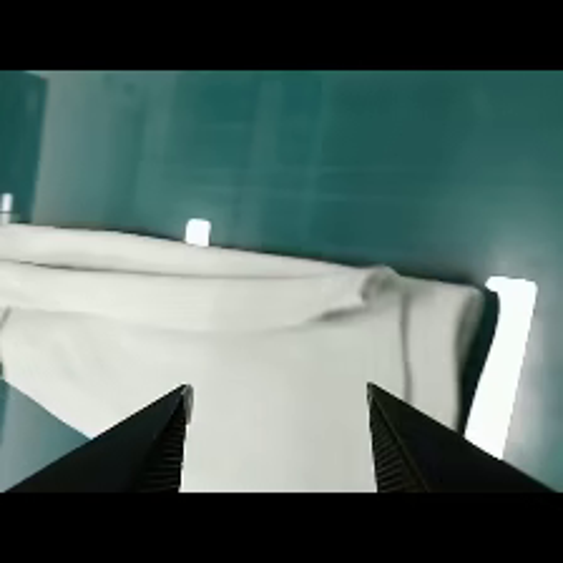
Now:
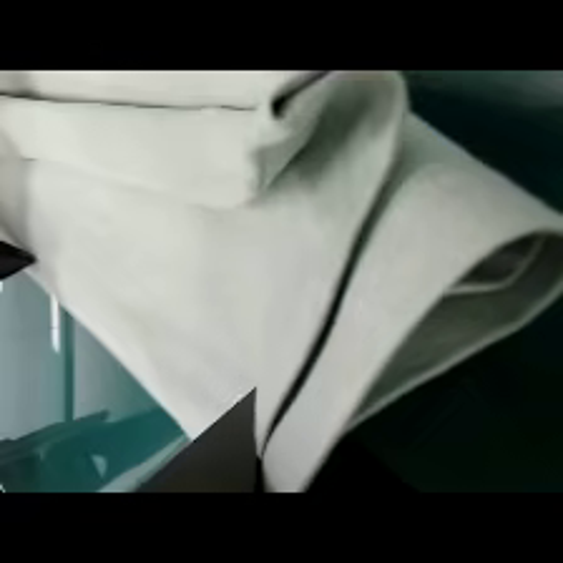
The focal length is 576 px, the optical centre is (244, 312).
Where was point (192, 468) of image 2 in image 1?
on the gripper
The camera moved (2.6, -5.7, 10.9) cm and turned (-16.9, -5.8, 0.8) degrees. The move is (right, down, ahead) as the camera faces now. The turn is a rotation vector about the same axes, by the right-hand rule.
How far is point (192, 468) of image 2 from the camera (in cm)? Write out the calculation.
In image 1: it moves with the camera, so can't triangulate
Estimated depth ≈ 11.3 cm
